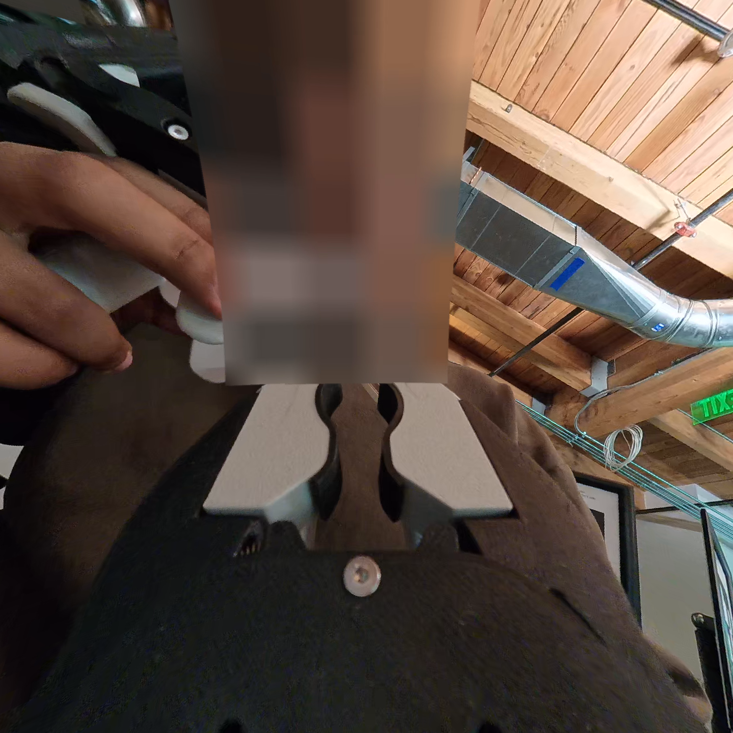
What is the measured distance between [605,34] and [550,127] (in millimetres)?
407

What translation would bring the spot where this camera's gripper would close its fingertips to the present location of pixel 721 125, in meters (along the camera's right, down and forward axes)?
(1.917, -1.290, 1.509)

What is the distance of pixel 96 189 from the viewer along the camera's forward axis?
90mm

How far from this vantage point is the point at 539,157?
5.852ft

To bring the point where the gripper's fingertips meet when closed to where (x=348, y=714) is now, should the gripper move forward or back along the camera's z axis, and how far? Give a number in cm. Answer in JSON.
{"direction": "back", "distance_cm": 11.5}

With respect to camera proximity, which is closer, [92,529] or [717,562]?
[92,529]

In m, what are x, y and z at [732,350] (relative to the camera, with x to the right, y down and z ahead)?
(2.301, -0.102, 1.936)

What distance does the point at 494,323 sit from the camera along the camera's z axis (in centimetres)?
273.0

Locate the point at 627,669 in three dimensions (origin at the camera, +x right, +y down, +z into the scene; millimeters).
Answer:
(37, 43, 43)

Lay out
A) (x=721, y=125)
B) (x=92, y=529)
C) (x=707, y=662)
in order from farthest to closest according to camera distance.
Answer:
(x=721, y=125) > (x=707, y=662) > (x=92, y=529)

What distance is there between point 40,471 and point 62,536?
4.0 centimetres

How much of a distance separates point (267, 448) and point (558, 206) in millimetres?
2832

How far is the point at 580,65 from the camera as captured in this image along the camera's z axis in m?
1.722

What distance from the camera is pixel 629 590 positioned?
522mm

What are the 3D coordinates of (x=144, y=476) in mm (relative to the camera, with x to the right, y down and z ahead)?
(-131, 65, 181)

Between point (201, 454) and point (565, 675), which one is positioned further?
point (201, 454)

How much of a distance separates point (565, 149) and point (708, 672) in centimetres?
221.6

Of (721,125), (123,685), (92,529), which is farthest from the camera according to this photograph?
(721,125)

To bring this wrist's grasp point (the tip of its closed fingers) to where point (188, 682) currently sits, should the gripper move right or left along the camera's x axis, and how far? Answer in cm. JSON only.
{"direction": "left", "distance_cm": 2.3}

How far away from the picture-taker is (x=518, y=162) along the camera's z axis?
214.1cm

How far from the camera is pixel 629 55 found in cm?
162.7

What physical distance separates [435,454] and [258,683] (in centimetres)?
5.1

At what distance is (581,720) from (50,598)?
0.683ft

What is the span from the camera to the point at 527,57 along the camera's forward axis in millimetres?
1780

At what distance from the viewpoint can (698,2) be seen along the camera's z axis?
4.722ft

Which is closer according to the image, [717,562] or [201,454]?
[201,454]

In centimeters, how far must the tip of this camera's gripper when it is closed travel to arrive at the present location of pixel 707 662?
82.8
